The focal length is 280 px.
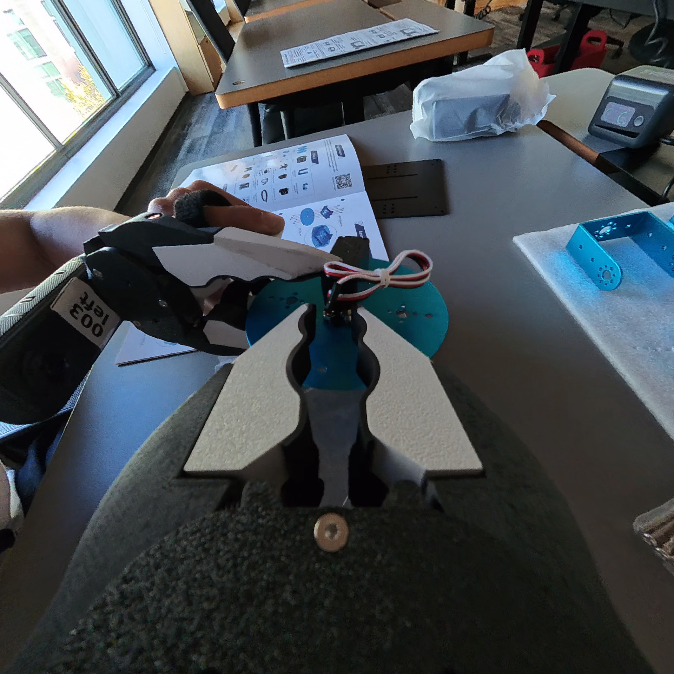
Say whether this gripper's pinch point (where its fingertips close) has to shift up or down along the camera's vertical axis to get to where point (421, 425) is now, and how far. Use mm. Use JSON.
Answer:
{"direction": "down", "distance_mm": 38}

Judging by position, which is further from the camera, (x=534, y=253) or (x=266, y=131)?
(x=266, y=131)

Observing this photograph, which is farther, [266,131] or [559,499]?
[266,131]

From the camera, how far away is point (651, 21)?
2.308 metres

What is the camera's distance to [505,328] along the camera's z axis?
233mm

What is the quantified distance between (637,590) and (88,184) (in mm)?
2836

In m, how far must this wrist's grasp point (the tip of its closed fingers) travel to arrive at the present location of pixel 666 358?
0.234

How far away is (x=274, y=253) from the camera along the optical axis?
0.461 feet

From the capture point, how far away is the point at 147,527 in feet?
0.176

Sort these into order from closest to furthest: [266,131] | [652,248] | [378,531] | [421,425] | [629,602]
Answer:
1. [378,531]
2. [421,425]
3. [629,602]
4. [652,248]
5. [266,131]

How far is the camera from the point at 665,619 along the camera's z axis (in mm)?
132

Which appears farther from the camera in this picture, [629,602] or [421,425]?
[629,602]

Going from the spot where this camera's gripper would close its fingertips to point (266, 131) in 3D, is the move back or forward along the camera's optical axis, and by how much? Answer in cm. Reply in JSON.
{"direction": "forward", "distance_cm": 119.1}

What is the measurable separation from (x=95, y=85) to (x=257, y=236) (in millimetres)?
3910

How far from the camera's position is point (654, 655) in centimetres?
12.7

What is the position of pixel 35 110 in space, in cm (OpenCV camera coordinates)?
(-209.5, -157.1, 196.3)

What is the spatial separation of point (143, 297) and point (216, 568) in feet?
0.579

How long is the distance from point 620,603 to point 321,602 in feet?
0.629

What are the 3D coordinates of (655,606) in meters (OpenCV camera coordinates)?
(0.152, 0.129, 0.135)

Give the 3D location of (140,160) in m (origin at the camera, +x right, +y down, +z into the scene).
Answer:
(-1.748, -1.564, 2.512)

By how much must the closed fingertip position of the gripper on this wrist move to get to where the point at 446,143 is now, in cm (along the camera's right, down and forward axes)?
(16.4, -27.3, 27.0)

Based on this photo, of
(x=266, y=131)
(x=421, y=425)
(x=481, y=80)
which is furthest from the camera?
(x=266, y=131)

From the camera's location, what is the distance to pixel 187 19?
122.38 inches

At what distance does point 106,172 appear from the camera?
6.931ft

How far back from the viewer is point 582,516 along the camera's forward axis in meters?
0.158

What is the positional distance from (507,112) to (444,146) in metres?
0.084

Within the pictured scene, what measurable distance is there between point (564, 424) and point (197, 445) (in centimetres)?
21.9
